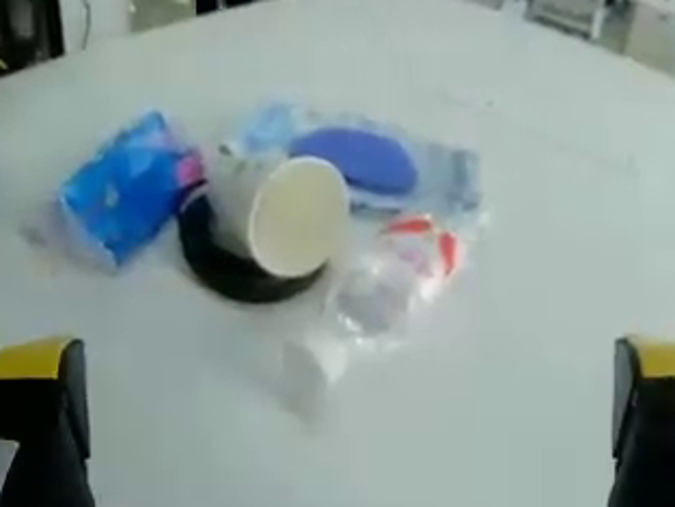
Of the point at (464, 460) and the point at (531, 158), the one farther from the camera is the point at (531, 158).
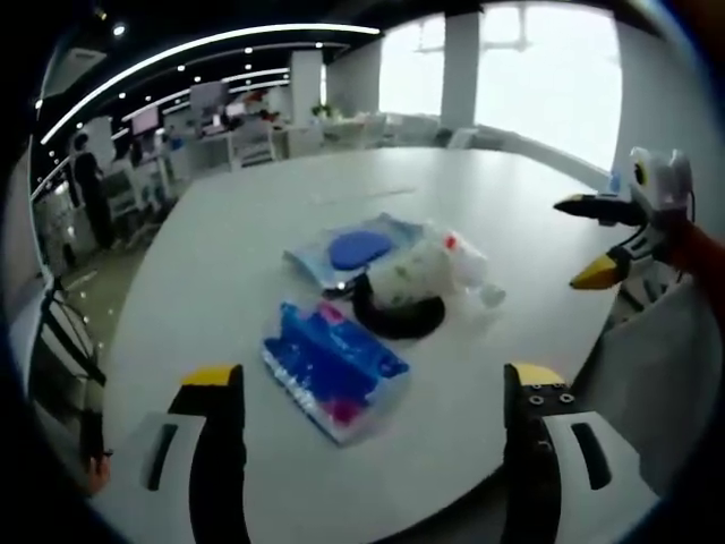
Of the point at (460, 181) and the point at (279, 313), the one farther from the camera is the point at (460, 181).
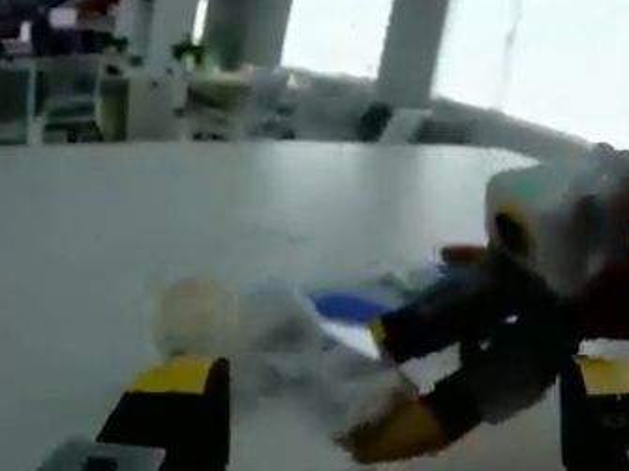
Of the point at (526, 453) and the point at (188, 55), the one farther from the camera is the point at (188, 55).
